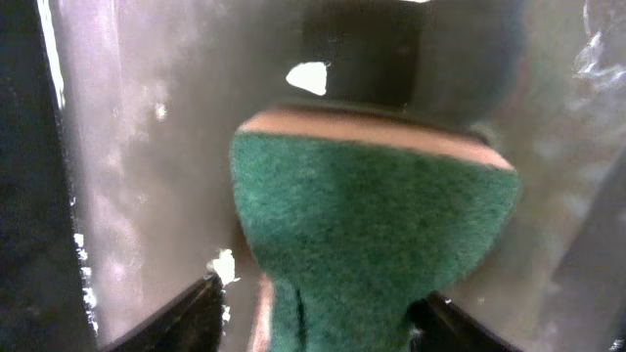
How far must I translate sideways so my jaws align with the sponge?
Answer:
1.4 centimeters right
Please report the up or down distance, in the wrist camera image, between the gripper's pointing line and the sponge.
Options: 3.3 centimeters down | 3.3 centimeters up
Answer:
3.3 centimeters up
